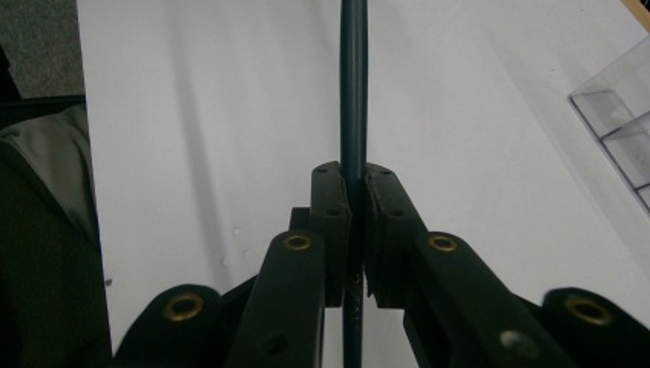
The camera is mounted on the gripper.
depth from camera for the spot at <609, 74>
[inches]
9in
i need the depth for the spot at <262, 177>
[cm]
17cm
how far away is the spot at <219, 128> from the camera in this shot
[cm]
17cm
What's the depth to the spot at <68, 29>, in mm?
789mm
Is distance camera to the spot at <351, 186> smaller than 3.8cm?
No
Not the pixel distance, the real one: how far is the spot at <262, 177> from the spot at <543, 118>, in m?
0.21m
